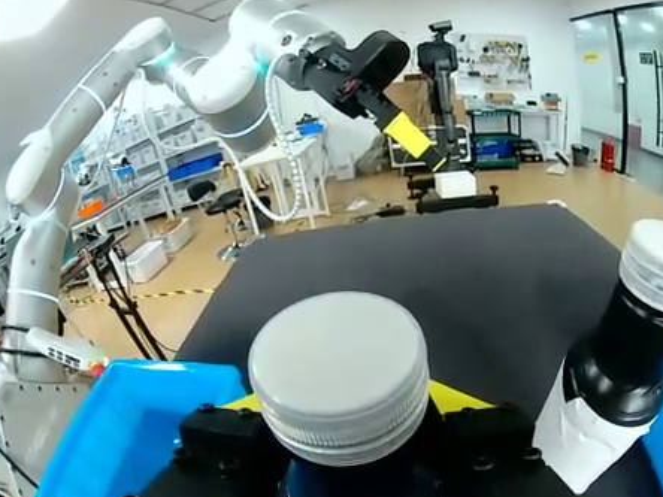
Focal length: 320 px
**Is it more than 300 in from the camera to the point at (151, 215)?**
no

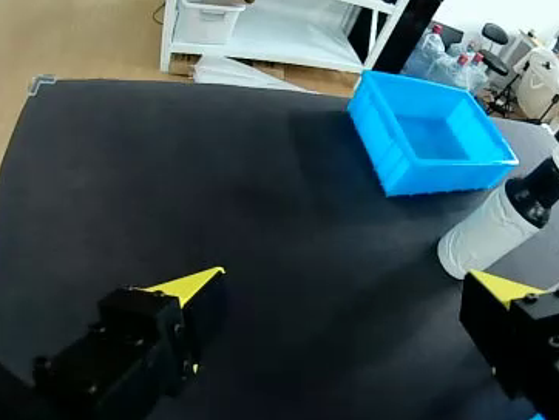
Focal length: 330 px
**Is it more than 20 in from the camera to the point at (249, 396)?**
no

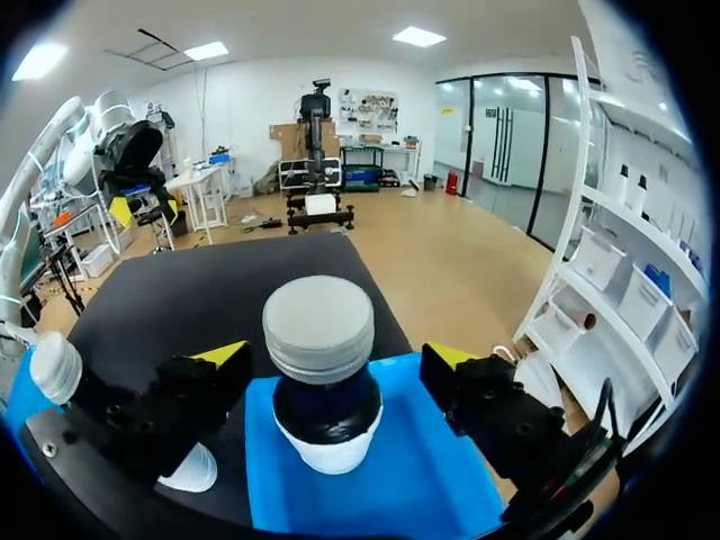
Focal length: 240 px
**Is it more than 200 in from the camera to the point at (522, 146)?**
no

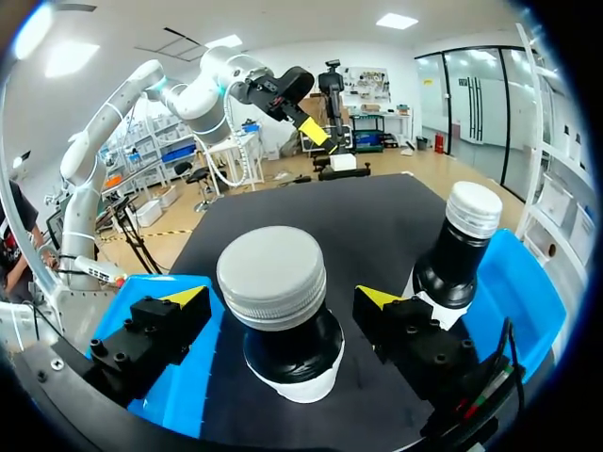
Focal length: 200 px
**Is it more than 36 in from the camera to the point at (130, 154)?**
yes

